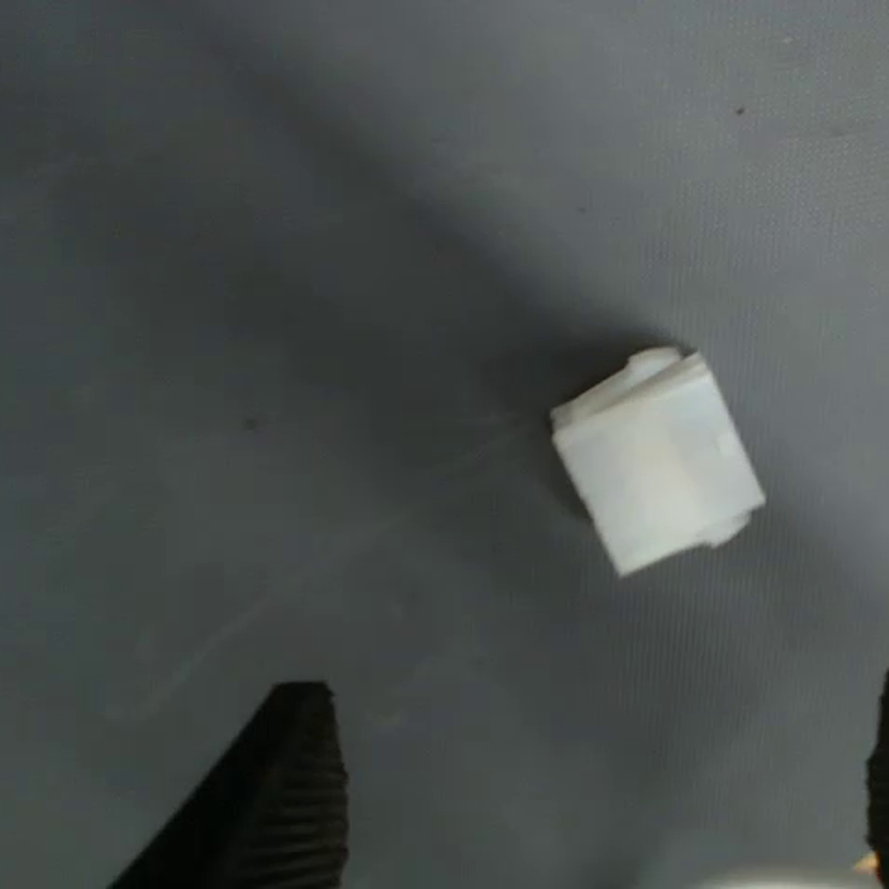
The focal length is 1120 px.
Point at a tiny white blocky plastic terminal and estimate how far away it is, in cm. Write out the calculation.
Pixel: (651, 449)
Endpoints: (617, 375), (696, 545)
Apparent size = sqrt((696 - 617)^2 + (545 - 375)^2) = 187 px
Physical size: about 2.6 cm
Distance from the camera = focal length * physical size / apparent size = 1120 * 2.6 / 187 = 15.6 cm
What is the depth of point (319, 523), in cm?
15.9
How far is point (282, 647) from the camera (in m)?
0.166
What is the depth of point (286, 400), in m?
0.151
